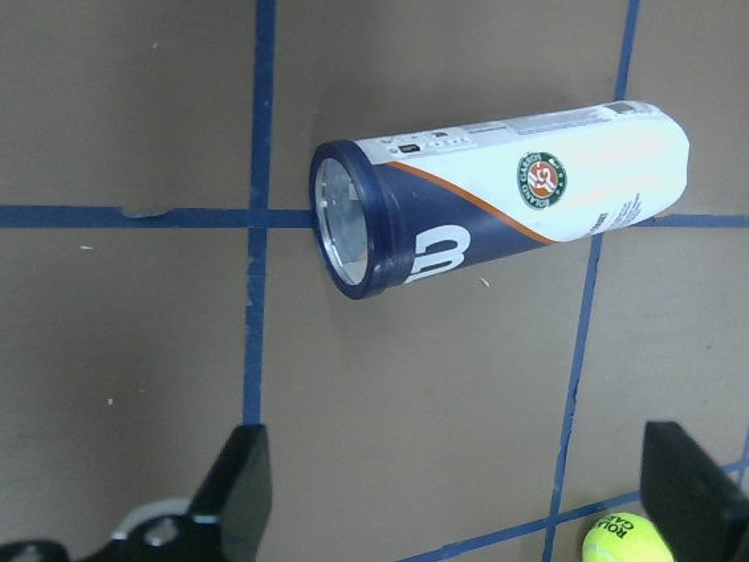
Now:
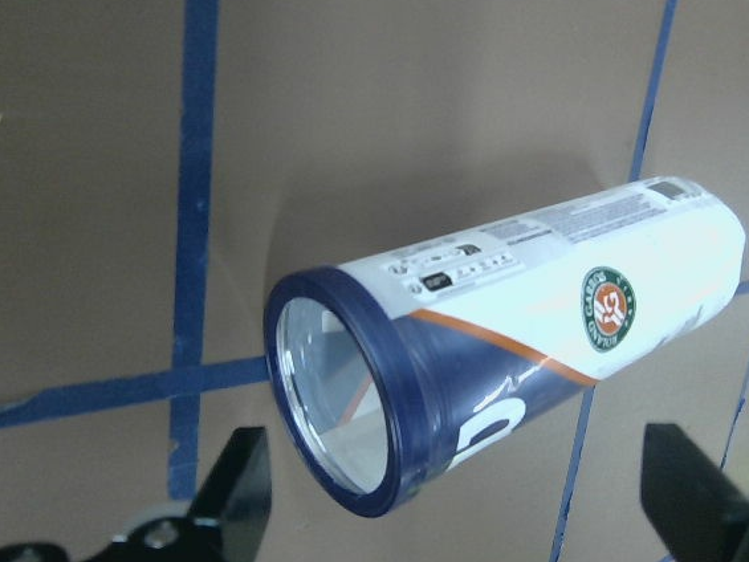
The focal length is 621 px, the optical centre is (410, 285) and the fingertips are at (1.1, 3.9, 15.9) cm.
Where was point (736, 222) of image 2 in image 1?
[682, 134]
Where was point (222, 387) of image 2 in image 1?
[282, 227]
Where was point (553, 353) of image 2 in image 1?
[493, 202]
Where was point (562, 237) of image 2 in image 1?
[512, 131]
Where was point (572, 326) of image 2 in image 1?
[508, 187]
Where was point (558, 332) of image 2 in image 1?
[497, 188]
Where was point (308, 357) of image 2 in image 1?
[337, 204]
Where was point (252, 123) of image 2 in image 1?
[300, 53]
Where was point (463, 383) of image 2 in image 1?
[419, 208]
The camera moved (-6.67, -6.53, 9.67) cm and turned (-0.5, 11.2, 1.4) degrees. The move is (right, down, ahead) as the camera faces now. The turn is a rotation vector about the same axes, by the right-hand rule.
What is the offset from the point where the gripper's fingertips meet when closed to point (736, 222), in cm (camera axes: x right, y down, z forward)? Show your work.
In image 1: (682, 134)
Lens distortion: small
Without the rotation = (682, 134) rotated by (0.5, -11.2, -1.4) degrees = (544, 133)
Parallax in x = 544 − 736 = -192 px
Pixels from centre = 544 − 410 = 134 px
Depth = (focal length × move right − pixels from centre × move ahead) ÷ parallax = (621 × (-6.67) − 134 × 9.67) ÷ (-192) = (-4142.07 − 1295.78) ÷ (-192) = -5437.85 ÷ (-192) = 28.3 cm
Right of the camera = (x − centre x) × depth ÷ focal length = (736 − 410) × 28.3 ÷ 621 = 14.9 cm
Down from the camera = (y − centre y) × depth ÷ focal length = (222 − 285) × 28.3 ÷ 621 = -2.9 cm
Offset = (right, down, depth) − fingertips = (14.9, -2.9, 28.3) − (1.1, 3.9, 15.9) = (13.8, -6.8, 12.4) cm
Is that point where the fingertips would close? no
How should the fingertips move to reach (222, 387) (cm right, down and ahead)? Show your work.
In image 1: (282, 227)
Lens distortion: small
Without the rotation = (282, 227) rotated by (0.5, -11.2, -1.4) degrees = (147, 223)
Parallax in y = 223 − 387 = -164 px
Pixels from centre = 223 − 285 = -62 px
Depth = (focal length × move down − pixels from centre × move ahead) ÷ parallax = (621 × (-6.53) − (-62) × 9.67) ÷ (-164) = (-4055.13 − (-599.54)) ÷ (-164) = -3455.59 ÷ (-164) = 21.1 cm
Right of the camera = (x − centre x) × depth ÷ focal length = (222 − 410) × 21.1 ÷ 621 = -6.4 cm
Down from the camera = (y − centre y) × depth ÷ focal length = (387 − 285) × 21.1 ÷ 621 = 3.5 cm
Offset = (right, down, depth) − fingertips = (-6.4, 3.5, 21.1) − (1.1, 3.9, 15.9) = (-7.5, -0.4, 5.2) cm
Is that point where the fingertips would close? no
